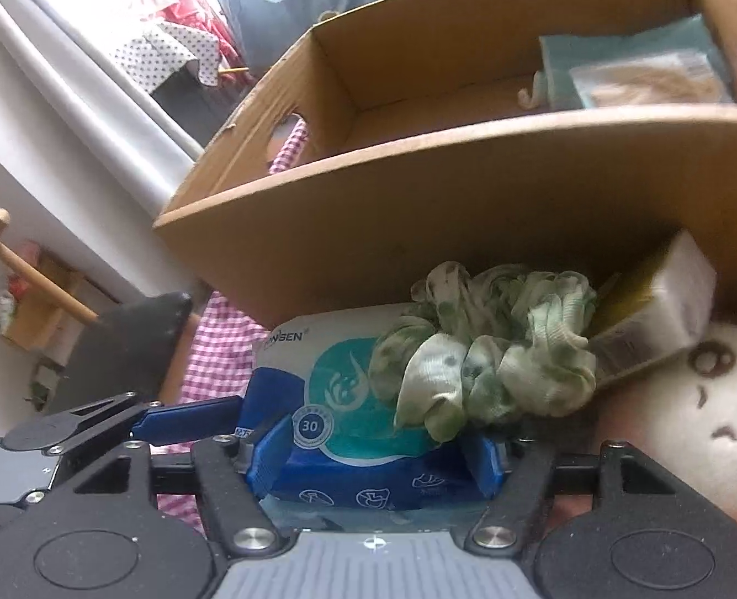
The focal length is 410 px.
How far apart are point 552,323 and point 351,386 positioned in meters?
0.077

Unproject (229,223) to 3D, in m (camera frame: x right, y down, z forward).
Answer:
(-0.066, -0.036, 0.187)

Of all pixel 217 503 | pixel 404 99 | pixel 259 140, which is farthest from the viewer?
pixel 404 99

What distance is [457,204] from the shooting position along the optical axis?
146mm

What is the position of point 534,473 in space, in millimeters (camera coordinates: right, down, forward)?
(36, 38, 80)

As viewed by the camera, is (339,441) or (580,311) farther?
(339,441)

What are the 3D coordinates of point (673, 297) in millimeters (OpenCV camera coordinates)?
(92, -2, 100)

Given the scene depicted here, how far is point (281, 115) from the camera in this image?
0.308 m

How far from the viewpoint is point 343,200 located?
0.158m

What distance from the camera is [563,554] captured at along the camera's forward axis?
0.052 m

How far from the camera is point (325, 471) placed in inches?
5.66

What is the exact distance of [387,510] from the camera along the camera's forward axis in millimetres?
143

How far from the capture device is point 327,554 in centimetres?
5.8

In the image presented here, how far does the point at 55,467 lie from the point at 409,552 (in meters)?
0.139

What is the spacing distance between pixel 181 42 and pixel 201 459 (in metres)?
1.595

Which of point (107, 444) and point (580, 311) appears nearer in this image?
point (580, 311)

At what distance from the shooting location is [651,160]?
104 millimetres

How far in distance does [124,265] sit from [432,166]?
115.2cm

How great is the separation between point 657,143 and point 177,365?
1.627 ft

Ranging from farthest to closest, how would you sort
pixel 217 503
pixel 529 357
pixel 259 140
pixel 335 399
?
pixel 259 140 → pixel 335 399 → pixel 529 357 → pixel 217 503

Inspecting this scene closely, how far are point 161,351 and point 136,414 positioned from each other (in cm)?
30.9

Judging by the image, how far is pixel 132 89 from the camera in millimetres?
918

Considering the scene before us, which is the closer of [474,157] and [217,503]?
[217,503]
